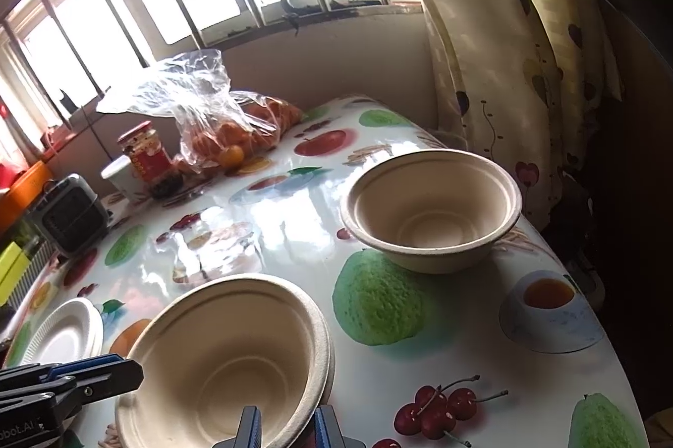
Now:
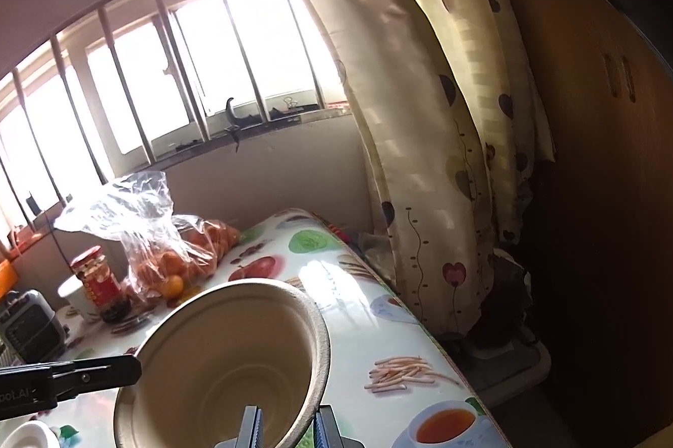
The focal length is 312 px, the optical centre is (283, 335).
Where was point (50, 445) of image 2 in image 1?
[92, 321]
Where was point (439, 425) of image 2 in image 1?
[543, 292]
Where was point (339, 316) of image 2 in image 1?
hidden
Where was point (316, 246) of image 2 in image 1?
[389, 122]
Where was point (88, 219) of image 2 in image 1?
[135, 99]
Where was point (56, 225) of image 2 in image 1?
[99, 109]
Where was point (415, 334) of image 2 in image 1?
hidden
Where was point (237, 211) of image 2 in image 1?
[297, 94]
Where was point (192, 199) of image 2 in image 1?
[250, 79]
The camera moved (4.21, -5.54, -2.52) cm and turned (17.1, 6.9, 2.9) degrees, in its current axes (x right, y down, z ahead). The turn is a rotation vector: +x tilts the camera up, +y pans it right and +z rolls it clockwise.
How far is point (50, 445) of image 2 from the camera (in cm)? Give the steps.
Match in image 1: (92, 321)
Lens distortion: too large to triangulate
Depth ≈ 26.8 cm
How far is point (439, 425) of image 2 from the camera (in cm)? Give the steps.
Match in image 1: (543, 292)
Lens distortion: too large to triangulate
Depth ≈ 20.6 cm
